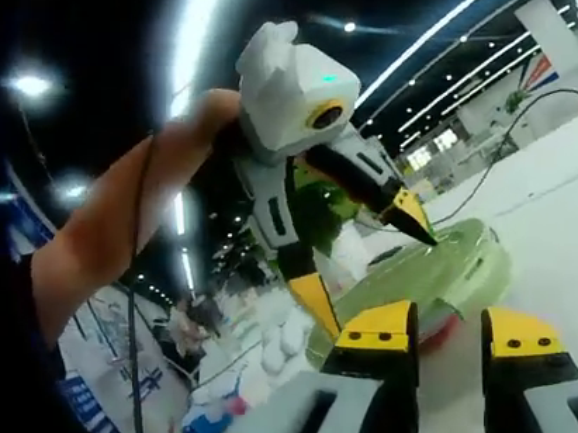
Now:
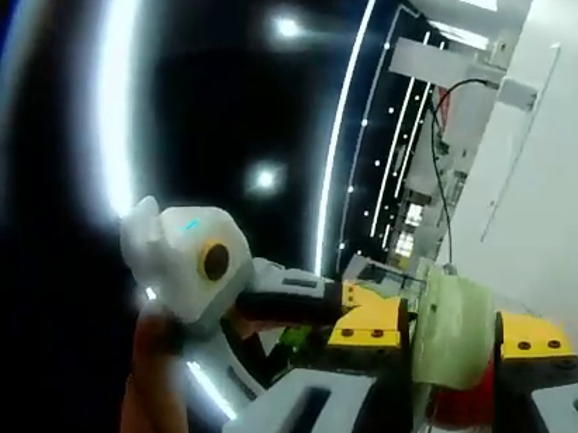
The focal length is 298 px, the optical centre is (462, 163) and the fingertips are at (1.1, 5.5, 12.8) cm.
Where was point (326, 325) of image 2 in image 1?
[366, 207]
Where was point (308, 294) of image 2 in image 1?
[371, 176]
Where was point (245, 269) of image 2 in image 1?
[337, 129]
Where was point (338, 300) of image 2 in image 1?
[392, 194]
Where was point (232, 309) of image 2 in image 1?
[303, 153]
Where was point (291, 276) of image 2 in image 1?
[366, 153]
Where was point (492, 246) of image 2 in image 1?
[510, 226]
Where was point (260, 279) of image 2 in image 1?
[339, 141]
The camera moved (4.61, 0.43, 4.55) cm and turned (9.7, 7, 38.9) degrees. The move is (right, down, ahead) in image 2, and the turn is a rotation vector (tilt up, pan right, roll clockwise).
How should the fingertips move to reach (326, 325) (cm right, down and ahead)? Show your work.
Same point in image 1: (366, 207)
Lens distortion: too large to triangulate
Estimated depth ≈ 17.6 cm
Right of the camera ≈ -9.8 cm
Down from the camera ≈ 11.7 cm
Offset = (right, down, depth) - fingertips = (-9.8, 11.7, 17.6) - (1.1, 5.5, 12.8) = (-10.9, 6.2, 4.8) cm
Between the fingers? no
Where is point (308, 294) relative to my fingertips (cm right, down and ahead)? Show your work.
Same point in image 1: (371, 176)
Lens distortion: too large to triangulate
Estimated depth ≈ 17.3 cm
Right of the camera ≈ -10.7 cm
Down from the camera ≈ 9.1 cm
Offset = (right, down, depth) - fingertips = (-10.7, 9.1, 17.3) - (1.1, 5.5, 12.8) = (-11.8, 3.6, 4.5) cm
Between the fingers? no
